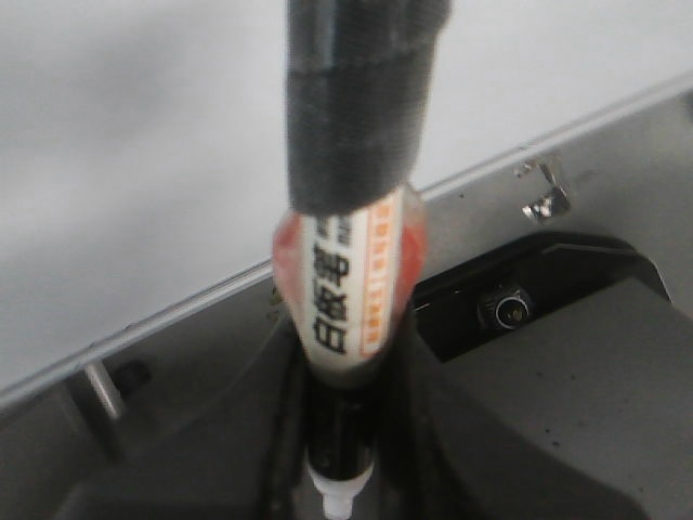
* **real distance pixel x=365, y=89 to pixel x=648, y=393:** 69 cm
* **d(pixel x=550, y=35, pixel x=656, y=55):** 7 cm
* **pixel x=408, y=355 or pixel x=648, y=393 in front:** pixel x=408, y=355
